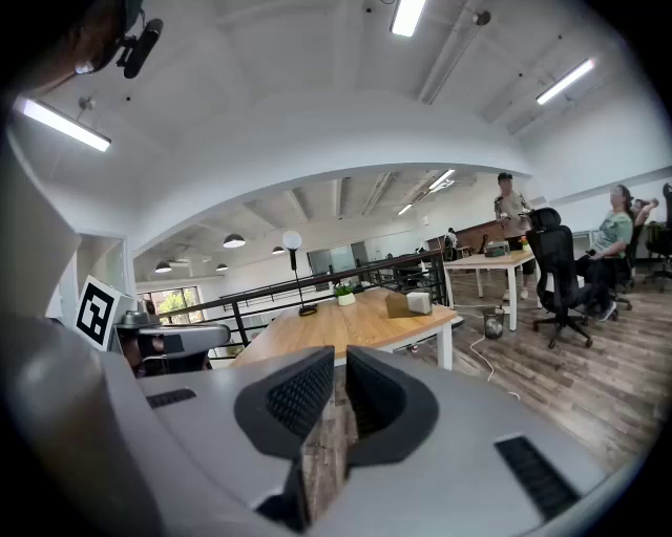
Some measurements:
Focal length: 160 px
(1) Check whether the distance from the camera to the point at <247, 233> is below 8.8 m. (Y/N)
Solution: Y
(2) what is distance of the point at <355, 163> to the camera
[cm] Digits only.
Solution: 168.1
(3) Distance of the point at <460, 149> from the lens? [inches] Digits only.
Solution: 68.1
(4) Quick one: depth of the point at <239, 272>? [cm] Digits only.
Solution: 648.1
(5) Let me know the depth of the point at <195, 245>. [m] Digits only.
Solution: 5.152
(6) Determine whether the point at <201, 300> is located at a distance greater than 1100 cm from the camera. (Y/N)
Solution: N
